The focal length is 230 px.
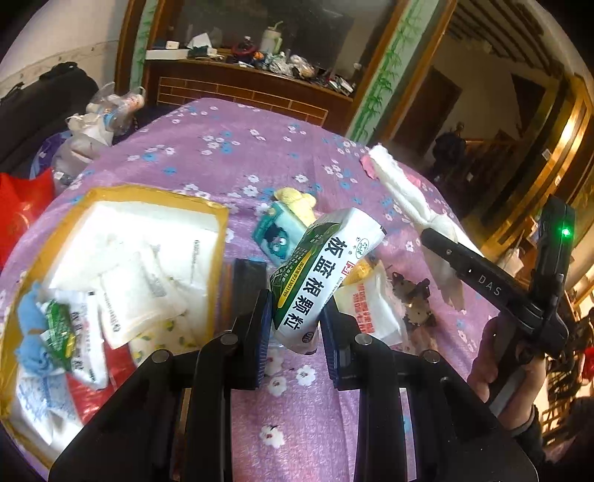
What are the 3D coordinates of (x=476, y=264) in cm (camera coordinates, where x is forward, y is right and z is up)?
(12.3, 12.7, -1.5)

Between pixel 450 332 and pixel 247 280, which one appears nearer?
pixel 247 280

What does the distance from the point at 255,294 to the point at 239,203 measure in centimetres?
11.4

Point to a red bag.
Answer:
(23, 208)

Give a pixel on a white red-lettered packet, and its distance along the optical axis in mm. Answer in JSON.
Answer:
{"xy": [371, 307], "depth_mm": 182}

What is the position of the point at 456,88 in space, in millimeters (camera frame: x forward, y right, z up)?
(2738, 3030, 2902)

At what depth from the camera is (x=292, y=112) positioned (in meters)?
1.025

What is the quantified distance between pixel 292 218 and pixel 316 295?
0.140 meters

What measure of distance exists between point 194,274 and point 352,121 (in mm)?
1222

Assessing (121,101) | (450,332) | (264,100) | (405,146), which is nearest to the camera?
(450,332)

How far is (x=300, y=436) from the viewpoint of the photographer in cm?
13.5

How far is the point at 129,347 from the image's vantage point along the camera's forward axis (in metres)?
0.122

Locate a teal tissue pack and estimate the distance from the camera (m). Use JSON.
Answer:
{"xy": [276, 229], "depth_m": 0.240}

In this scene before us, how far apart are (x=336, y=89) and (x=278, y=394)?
1.238 metres

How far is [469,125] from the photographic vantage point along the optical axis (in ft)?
9.632

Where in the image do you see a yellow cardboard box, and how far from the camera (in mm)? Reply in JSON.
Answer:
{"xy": [122, 192], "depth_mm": 200}

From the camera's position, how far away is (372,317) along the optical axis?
17.9cm

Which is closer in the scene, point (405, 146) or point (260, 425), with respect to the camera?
point (260, 425)

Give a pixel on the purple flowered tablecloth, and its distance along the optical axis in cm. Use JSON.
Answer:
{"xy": [230, 155], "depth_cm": 37.7}

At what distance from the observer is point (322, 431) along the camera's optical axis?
0.141 meters

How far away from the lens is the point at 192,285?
0.192m

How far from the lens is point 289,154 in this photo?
1.473 feet
